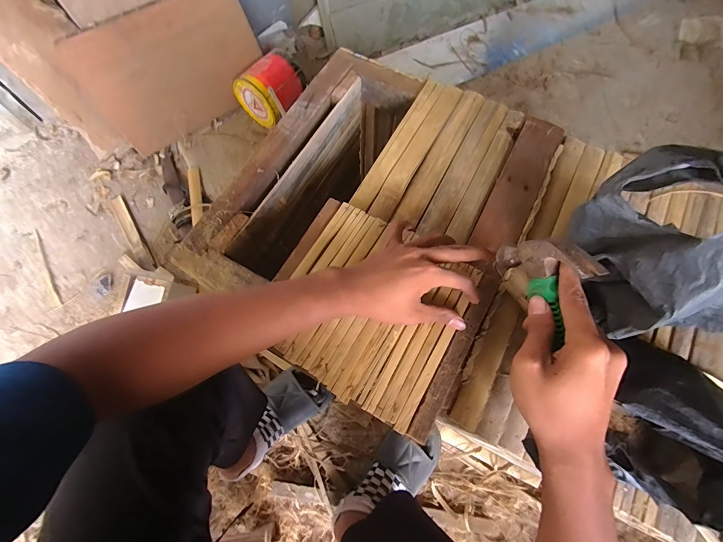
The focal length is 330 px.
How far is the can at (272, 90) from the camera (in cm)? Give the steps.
Edge pixels: (245, 112), (293, 64)
Real span: about 19.9 cm
Span in the image = sqrt((293 - 245)^2 + (112 - 64)^2) = 68 px
Distance from the camera = focal length * real span / span in the image = 330 * 19.9 / 68 = 96.6 cm
